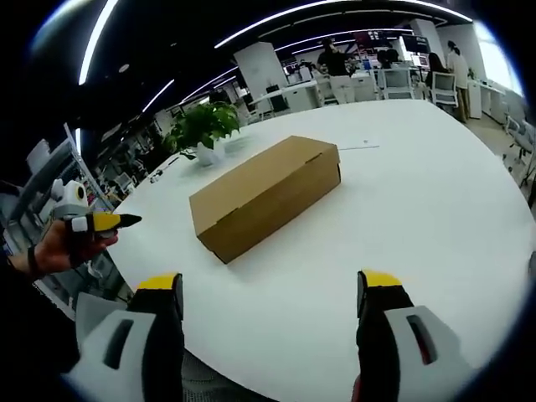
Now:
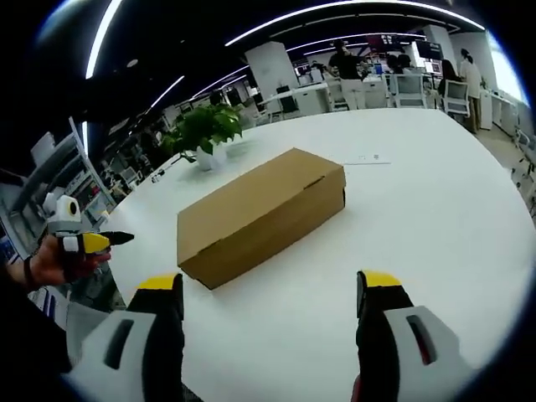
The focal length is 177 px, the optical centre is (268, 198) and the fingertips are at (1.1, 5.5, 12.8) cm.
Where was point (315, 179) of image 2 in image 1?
[314, 155]
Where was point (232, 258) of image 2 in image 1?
[245, 228]
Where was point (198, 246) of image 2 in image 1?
[216, 218]
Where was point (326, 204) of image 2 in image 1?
[323, 180]
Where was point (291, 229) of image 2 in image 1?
[293, 200]
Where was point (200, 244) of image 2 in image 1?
[217, 216]
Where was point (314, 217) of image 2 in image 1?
[313, 191]
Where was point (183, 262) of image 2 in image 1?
[202, 233]
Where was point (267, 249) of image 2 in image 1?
[273, 222]
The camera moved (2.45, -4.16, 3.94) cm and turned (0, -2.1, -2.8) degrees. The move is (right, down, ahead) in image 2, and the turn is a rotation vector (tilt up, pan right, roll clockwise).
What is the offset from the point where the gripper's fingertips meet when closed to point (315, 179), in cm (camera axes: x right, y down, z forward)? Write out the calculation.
Same point in image 1: (314, 155)
Lens distortion: small
With the camera's turn undone = (314, 155) rotated by (0, 2.1, 2.8) degrees = (323, 157)
Shift in y = 157 - 179 = -22 px
Pixels from centre = 157 - 198 = -41 px
Depth = (focal length * move down - pixels from centre * move ahead) / shift = (177 * (-4.16) - (-41) * 3.94) / (-22) = (-736.32 - (-161.54)) / (-22) = -574.78 / (-22) = 26.1 cm
Right of the camera: about 7.1 cm
Down from the camera: about -2.9 cm
From the fingertips = (right, down, depth) - fingertips = (7.1, -2.9, 26.1) - (1.1, 5.5, 12.8) = (6.0, -8.4, 13.3) cm
Between the fingers? no
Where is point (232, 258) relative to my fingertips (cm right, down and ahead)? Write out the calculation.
Same point in image 1: (245, 228)
Lens distortion: too large to triangulate
Depth by eye: about 25.2 cm
Right of the camera: about -5.5 cm
Down from the camera: about 9.1 cm
From the fingertips = (right, down, depth) - fingertips = (-5.5, 9.1, 25.2) - (1.1, 5.5, 12.8) = (-6.6, 3.6, 12.4) cm
Between the fingers? no
